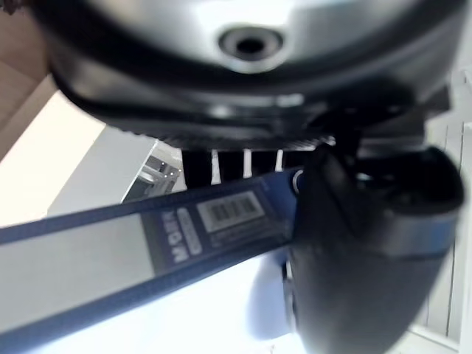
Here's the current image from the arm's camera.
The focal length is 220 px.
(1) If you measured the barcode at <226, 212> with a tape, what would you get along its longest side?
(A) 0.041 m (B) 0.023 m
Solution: (B)
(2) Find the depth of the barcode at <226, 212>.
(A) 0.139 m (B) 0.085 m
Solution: (B)
